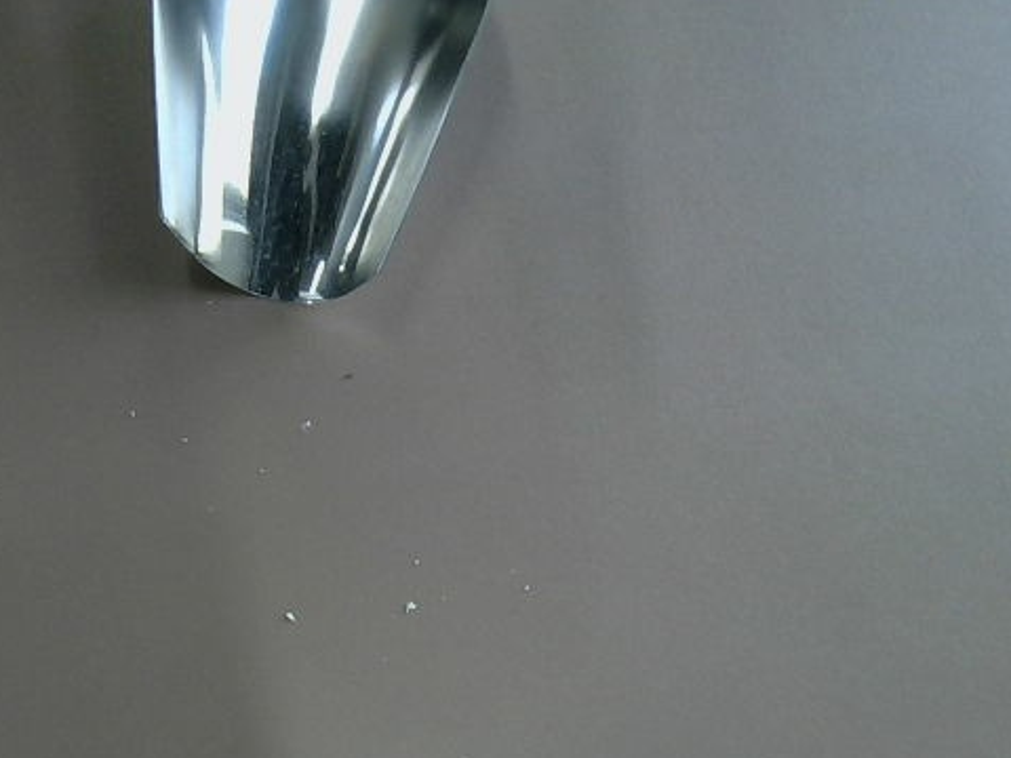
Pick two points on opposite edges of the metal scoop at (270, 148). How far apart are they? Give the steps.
Actual size ~ 8.1 cm
Opposite edges: (161, 148), (430, 148)
Size in pixels = 430 - 161 = 269 px
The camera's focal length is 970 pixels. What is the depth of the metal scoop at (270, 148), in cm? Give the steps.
Depth = focal length * actual size / size in pixels = 970 * 8.1 / 269 = 29.2 cm
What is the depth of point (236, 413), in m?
0.318
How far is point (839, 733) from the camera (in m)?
0.321
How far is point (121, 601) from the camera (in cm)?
32.1
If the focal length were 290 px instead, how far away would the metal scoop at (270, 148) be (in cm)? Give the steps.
Depth = focal length * actual size / size in pixels = 290 * 8.1 / 269 = 8.7 cm
